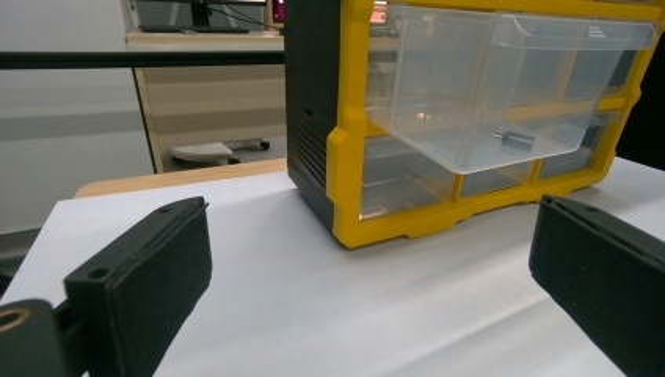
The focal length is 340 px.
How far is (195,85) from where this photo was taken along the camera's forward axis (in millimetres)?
1297

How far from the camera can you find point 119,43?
3.699 feet

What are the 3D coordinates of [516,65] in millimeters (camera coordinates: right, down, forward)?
(91, -61, 168)

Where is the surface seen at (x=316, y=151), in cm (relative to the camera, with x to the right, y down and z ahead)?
(-1.5, -3.3, 30.6)

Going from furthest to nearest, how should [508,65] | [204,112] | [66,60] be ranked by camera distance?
[204,112] → [66,60] → [508,65]

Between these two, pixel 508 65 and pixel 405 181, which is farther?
pixel 405 181

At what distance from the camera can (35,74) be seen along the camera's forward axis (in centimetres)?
106.8

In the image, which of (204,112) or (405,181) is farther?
(204,112)

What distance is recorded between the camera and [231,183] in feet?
1.406

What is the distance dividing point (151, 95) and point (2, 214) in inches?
25.71

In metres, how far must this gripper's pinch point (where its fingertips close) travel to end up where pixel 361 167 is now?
0.157

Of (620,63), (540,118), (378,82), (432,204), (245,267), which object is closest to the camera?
(540,118)

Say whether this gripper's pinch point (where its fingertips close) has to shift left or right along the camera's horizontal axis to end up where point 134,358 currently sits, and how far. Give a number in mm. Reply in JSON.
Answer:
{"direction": "left", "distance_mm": 46}

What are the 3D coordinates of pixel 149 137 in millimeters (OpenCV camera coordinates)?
(-697, -195, 1289)

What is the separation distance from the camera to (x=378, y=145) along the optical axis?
27.0cm

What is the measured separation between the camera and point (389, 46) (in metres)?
0.233

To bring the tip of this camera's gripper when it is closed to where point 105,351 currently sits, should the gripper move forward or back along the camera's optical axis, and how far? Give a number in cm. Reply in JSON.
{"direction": "back", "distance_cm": 5.6}

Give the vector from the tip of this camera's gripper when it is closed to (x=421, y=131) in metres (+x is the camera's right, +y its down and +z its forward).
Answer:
(0.045, -0.043, 0.098)

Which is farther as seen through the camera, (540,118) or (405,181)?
(405,181)

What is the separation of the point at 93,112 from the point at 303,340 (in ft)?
4.274

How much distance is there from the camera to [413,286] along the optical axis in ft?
0.893

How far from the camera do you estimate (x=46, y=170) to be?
1.178 m

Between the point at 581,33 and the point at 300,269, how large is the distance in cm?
23.9

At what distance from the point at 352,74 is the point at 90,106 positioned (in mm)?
1271

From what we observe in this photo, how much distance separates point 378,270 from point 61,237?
29.3cm

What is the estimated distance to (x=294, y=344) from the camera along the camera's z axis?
8.64 inches

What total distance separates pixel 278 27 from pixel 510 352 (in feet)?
5.575
